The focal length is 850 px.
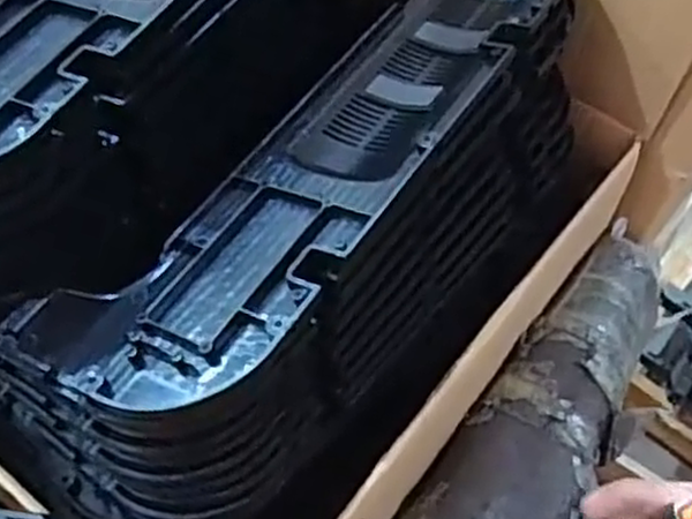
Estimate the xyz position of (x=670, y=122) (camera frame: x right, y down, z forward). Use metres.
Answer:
(0.266, -0.112, 0.720)

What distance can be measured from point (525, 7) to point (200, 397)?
377 millimetres

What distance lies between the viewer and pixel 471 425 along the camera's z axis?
26.18 inches

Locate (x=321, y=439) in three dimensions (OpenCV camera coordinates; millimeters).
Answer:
(-16, 118, 555)

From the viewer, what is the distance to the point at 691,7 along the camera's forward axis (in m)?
0.64

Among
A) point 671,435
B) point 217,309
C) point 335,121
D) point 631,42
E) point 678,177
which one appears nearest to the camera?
point 217,309

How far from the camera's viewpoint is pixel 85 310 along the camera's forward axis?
1.690ft

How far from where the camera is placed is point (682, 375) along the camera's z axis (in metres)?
1.55

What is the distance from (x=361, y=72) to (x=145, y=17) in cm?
16.3

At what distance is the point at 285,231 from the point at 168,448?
0.469 feet

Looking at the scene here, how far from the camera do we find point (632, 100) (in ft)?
2.34

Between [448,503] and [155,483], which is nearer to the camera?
[155,483]

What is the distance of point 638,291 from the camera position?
76.0 cm

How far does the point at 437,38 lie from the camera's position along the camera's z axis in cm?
63.7

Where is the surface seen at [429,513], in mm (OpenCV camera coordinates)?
(60, 183, 616)

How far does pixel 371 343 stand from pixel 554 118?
0.25 m

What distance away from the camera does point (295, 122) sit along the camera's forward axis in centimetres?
59.0

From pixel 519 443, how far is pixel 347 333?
19.4 centimetres

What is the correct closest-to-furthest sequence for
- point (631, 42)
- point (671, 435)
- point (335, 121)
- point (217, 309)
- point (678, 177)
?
point (217, 309) → point (335, 121) → point (631, 42) → point (678, 177) → point (671, 435)

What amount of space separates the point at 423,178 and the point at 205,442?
0.684ft

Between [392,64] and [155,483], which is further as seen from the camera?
[392,64]

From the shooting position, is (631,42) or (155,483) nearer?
(155,483)

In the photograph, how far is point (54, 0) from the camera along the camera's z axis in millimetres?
550
